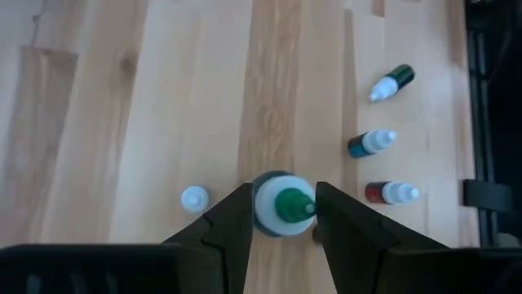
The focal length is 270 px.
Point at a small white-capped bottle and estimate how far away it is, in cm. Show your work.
Position in the image: (373, 141)
Edge pixels: (368, 131), (375, 152)
Apparent size = √((375 − 368)² + (152 − 131)²) = 22 px
Real size ≈ 1.7 cm
Distance = focal length × real size / apparent size = 270 × 1.7 / 22 = 20.9 cm
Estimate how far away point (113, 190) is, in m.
0.193
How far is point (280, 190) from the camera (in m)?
0.109
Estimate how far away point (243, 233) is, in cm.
7.9
